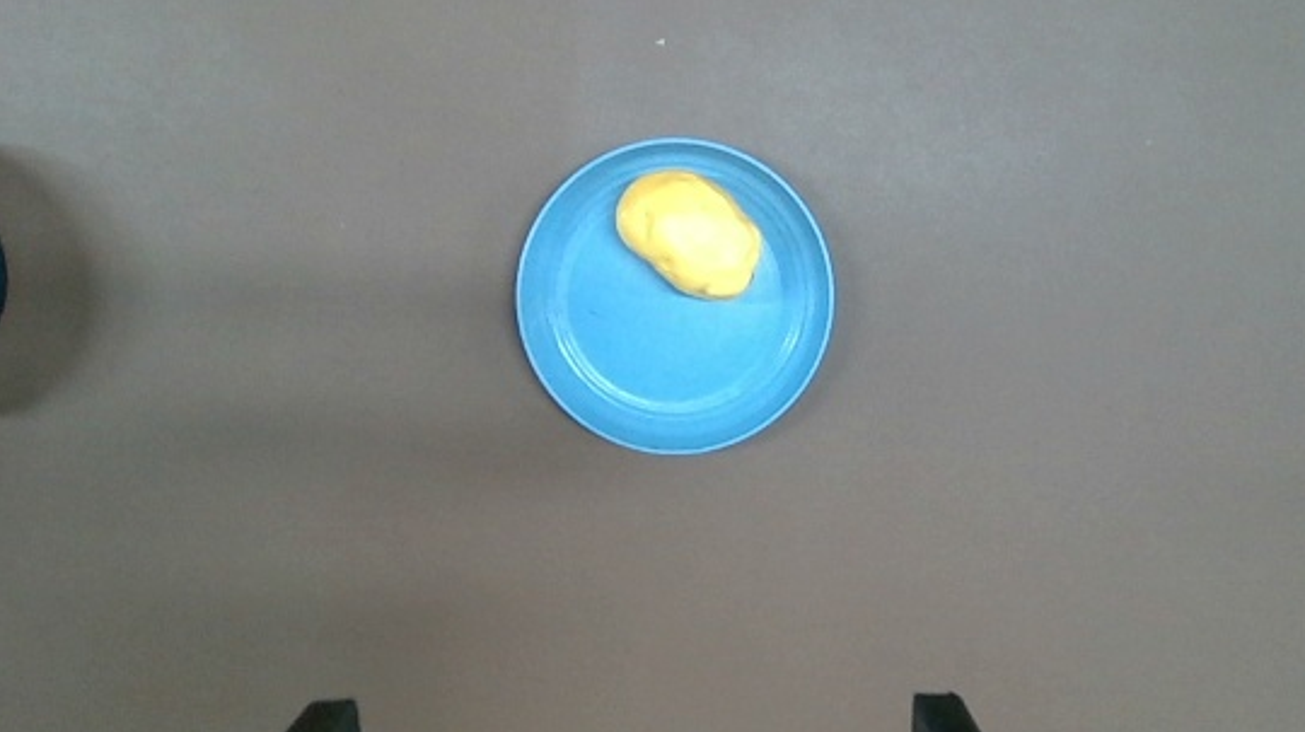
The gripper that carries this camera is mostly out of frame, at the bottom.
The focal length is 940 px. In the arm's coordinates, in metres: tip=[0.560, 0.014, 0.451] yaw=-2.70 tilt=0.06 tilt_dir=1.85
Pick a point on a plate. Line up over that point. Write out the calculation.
Plate: at (670, 373)
Where the gripper would land: (682, 344)
Error right in the image ≈ -0.009 m
Error up in the image ≈ -0.018 m
Image right, in the arm's axes = (cos(yaw), sin(yaw)) = (cos(-2.70), sin(-2.70)) = (-0.904, -0.427)
Image up, in the arm's axes = (-sin(yaw), cos(yaw)) = (0.427, -0.904)
Move = error right * image right + error up * image up = -0.009 * (-0.904, -0.427) + (-0.018) * (0.427, -0.904) = (0.000, 0.020) m
Goal = tip + move = (0.560, 0.014) + (0.000, 0.020) = (0.560, 0.034) m
Distance to move = sqrt(0.000^2 + 0.020^2) = 0.02000 m
Lined up already (within 0.02 m)? 0.02000 >= 0.02, so no
